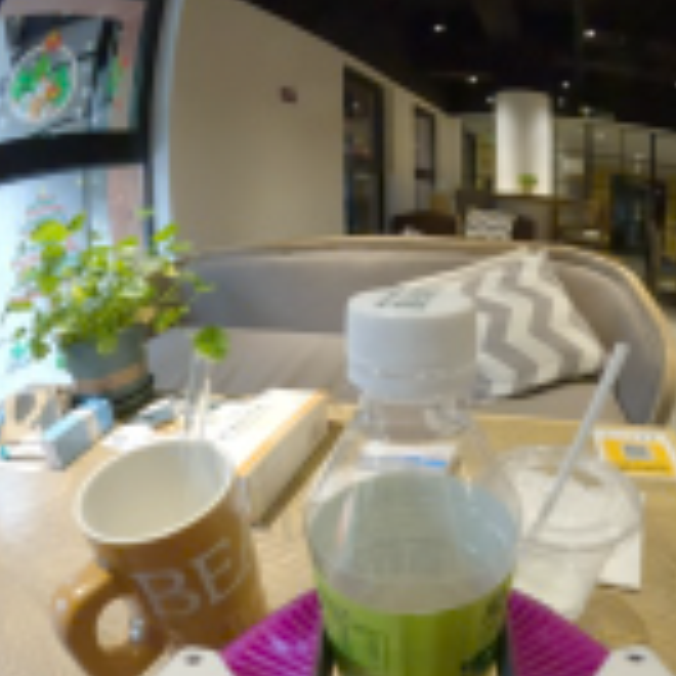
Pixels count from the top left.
> Would the tan ceramic mug at (161, 560) be more than 0.088 m from the camera in this shot? Yes or no?
yes
> camera to the potted green plant at (99, 309) distance pls
I need it in metres. Answer in a sentence.
The depth is 0.54 m.
> The spot at (571, 176) is how far from the camera (metres)? Answer in a sentence.
Its depth is about 4.94 m.
> Is the patterned cushion at (509, 320) out past 0.7 m from the camera? Yes or no?
yes
> Is the camera more than 9 m away from the spot at (550, 84)? Yes or no?
no
> Who's farther from the camera here, the spot at (238, 273) or the spot at (309, 366)? Tell me briefly.
Probably the spot at (238, 273).
> Which object, the spot at (473, 161) or the spot at (320, 263), has more distance to the camera? Answer in a sentence.
The spot at (473, 161), it's more distant.
> depth of the spot at (243, 64)
I need it in metres. Answer in a sentence.
It's about 2.16 m away.
